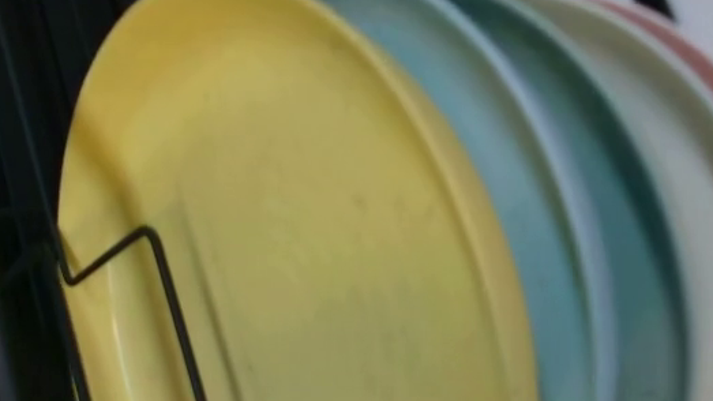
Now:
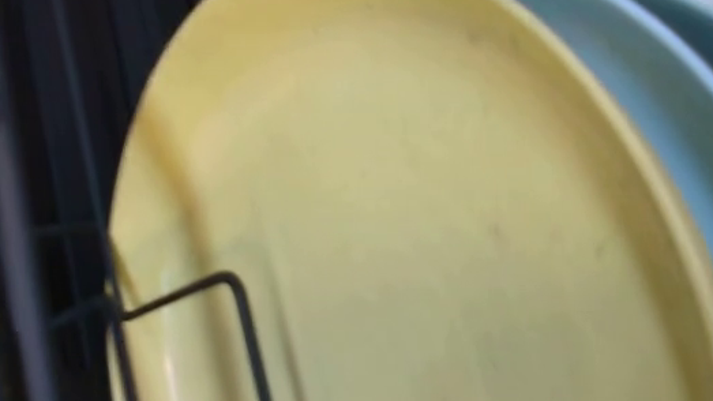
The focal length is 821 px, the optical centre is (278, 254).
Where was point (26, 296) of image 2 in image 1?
out of view
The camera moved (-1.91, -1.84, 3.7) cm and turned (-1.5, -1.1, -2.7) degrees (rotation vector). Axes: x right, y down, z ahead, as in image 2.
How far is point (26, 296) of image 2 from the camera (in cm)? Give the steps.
Match in image 1: out of view, so can't triangulate
Depth by eye ≈ 15.2 cm
